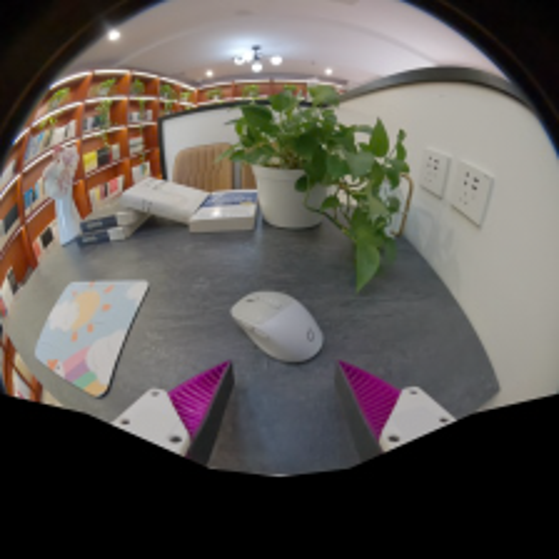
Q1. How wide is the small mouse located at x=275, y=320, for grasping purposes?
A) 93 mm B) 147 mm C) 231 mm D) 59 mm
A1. D

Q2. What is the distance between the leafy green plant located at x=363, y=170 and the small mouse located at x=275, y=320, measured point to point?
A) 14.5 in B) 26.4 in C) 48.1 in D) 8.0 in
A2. D

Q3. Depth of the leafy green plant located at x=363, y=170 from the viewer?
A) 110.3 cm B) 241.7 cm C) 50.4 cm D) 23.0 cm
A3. D

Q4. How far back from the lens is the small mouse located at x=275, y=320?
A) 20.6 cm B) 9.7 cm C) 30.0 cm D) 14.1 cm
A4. A

